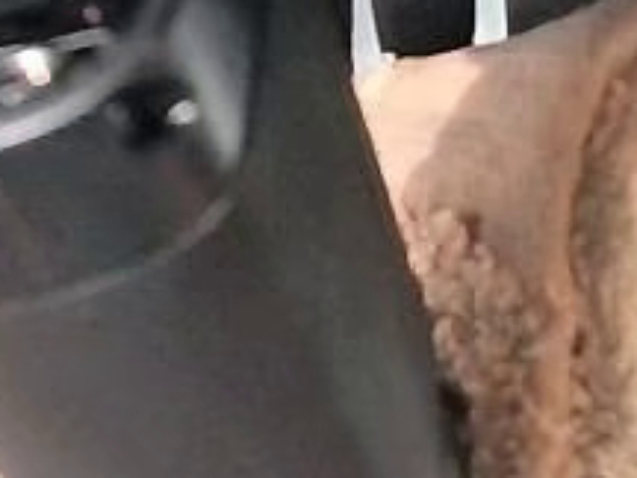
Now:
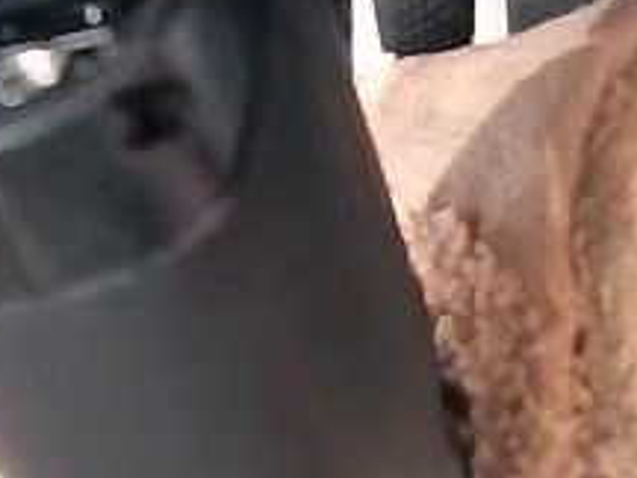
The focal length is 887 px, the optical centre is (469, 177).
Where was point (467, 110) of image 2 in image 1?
moved
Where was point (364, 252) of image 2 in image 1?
on the gripper
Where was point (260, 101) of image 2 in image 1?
on the gripper
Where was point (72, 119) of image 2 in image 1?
on the gripper
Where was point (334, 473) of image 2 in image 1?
on the gripper
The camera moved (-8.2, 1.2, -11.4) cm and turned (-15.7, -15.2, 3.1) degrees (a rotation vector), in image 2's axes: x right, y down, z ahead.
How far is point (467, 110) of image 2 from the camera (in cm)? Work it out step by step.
In image 1: it moved, so can't triangulate
Depth ≈ 9.9 cm
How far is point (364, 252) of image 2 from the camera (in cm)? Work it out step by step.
In image 1: it moves with the camera, so can't triangulate
Depth ≈ 7.1 cm
